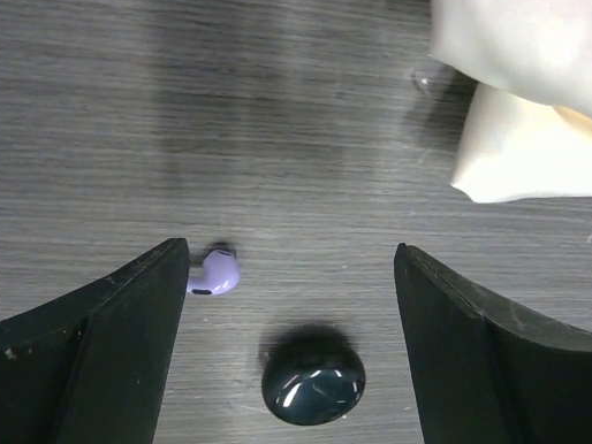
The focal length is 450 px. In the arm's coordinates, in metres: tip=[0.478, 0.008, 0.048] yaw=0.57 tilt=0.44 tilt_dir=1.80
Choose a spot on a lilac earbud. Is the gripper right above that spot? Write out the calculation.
Lilac earbud: at (220, 267)
Spot straight below the gripper: (278, 208)
Error right in the picture ≈ -0.024 m
Error up in the picture ≈ -0.020 m
Picture right, in the arm's axes = (cos(yaw), sin(yaw)) = (cos(0.57), sin(0.57)) = (0.842, 0.540)
Picture up, in the arm's axes = (-sin(yaw), cos(yaw)) = (-0.540, 0.842)
Move = error right * picture right + error up * picture up = -0.024 * (0.842, 0.540) + (-0.020) * (-0.540, 0.842) = (-0.009, -0.030) m
New position = tip + move = (0.478, 0.008) + (-0.009, -0.030) = (0.469, -0.022) m
Distance to move = sqrt((-0.009)^2 + (-0.030)^2) = 0.031 m
Lined up (within 0.02 m)? 0.031 >= 0.02, so no
